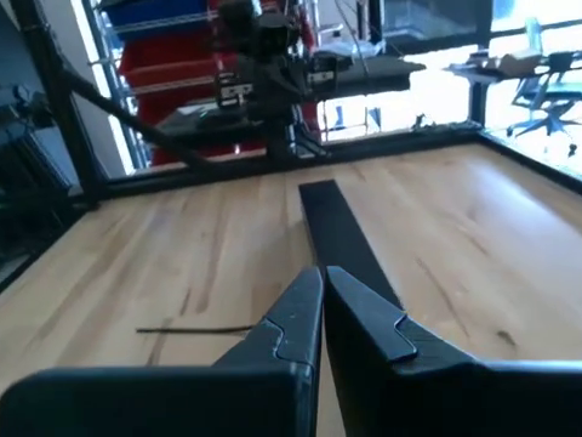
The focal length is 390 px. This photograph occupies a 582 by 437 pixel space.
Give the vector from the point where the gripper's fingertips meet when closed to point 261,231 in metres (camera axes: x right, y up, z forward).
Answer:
(-0.049, 0.002, 0.415)

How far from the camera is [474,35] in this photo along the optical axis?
2586 millimetres

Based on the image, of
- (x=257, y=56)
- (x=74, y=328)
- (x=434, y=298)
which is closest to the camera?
(x=434, y=298)

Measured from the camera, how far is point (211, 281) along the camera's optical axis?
0.429 metres

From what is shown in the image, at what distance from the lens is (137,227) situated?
1.961 ft

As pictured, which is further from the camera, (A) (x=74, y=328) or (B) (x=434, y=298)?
(A) (x=74, y=328)

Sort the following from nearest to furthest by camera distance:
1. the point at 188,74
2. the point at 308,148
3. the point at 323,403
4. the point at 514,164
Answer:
the point at 323,403
the point at 514,164
the point at 308,148
the point at 188,74

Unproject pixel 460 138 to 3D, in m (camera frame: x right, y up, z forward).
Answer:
(0.315, 0.148, 0.734)

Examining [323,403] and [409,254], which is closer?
[323,403]

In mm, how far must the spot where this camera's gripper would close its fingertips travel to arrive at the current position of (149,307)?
338

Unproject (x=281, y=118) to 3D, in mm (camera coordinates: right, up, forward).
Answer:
(-16, 178, 700)

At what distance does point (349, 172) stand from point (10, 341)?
1.698 ft

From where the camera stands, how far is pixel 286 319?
73 millimetres

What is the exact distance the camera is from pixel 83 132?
26.84 inches

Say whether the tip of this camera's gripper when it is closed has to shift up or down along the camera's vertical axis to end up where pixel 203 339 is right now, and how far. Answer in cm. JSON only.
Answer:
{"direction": "down", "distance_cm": 8.7}

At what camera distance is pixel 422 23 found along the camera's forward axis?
2.588 m

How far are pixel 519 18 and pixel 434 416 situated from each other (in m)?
3.144

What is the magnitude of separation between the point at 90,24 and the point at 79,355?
8.307 feet

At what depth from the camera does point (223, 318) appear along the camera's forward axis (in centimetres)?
36.6

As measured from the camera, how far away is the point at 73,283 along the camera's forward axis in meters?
0.471

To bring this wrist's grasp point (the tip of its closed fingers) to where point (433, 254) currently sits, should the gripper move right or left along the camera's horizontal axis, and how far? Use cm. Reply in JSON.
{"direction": "right", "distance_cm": 14.0}

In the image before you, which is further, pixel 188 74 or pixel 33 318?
pixel 188 74

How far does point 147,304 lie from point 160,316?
3.3 centimetres

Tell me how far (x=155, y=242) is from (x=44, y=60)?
368mm

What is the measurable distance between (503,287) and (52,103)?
2.343 ft

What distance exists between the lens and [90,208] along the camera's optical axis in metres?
0.719

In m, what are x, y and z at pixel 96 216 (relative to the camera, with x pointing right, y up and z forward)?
(-0.335, 0.003, 0.671)
